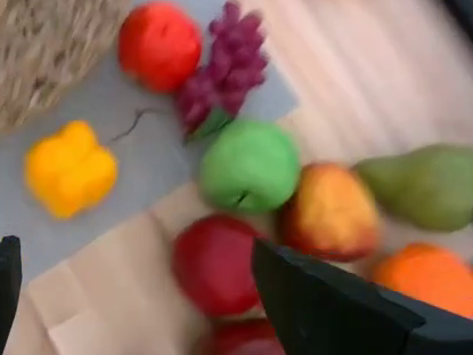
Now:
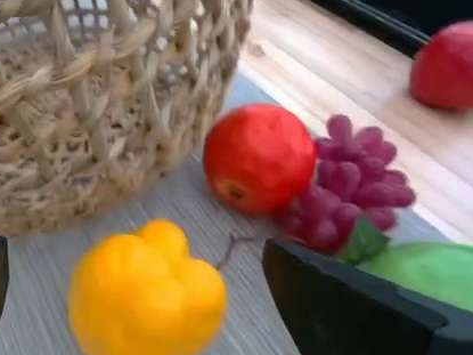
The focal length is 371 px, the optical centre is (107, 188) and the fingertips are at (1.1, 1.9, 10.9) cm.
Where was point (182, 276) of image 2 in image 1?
[87, 162]
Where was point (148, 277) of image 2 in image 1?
[66, 167]
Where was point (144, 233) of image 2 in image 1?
[63, 135]
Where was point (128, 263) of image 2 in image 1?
[53, 159]
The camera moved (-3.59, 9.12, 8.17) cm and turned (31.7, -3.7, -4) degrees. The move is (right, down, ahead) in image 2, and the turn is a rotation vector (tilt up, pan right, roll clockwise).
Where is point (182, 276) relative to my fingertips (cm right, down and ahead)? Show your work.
In image 1: (87, 162)
Lens distortion: small
Without the rotation = (87, 162) rotated by (-31.7, 3.7, 4) degrees = (105, 382)
Disparity in y = 382 − 276 = 106 px
Pixels from centre = 382 − 188 = 194 px
Depth = (focal length × move down − pixels from centre × move ahead) / disparity = (371 × 9.12 − 194 × 8.17) / 106 = (3383.52 − 1584.98) / 106 = 1798.54 / 106 = 17.0 cm
Right of the camera = (x − centre x) × depth / focal length = (182 − 107) × 17.0 / 371 = 3.4 cm
Down from the camera = (y − centre y) × depth / focal length = (276 − 188) × 17.0 / 371 = 4.0 cm
Offset = (right, down, depth) − fingertips = (3.4, 4.0, 17.0) − (1.1, 1.9, 10.9) = (2.3, 2.1, 6.1) cm
Would closing now pinch that exact spot? no
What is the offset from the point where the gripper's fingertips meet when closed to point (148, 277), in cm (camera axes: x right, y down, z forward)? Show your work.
In image 1: (66, 167)
Lens distortion: small
Without the rotation = (66, 167) rotated by (-31.7, 3.7, 4) degrees = (81, 386)
Disparity in y = 386 − 277 = 109 px
Pixels from centre = 386 − 188 = 198 px
Depth = (focal length × move down − pixels from centre × move ahead) / disparity = (371 × 9.12 − 198 × 8.17) / 109 = (3383.52 − 1617.66) / 109 = 1765.86 / 109 = 16.2 cm
Right of the camera = (x − centre x) × depth / focal length = (148 − 107) × 16.2 / 371 = 1.8 cm
Down from the camera = (y − centre y) × depth / focal length = (277 − 188) × 16.2 / 371 = 3.9 cm
Offset = (right, down, depth) − fingertips = (1.8, 3.9, 16.2) − (1.1, 1.9, 10.9) = (0.7, 2.0, 5.3) cm
Would closing now pinch that exact spot? no
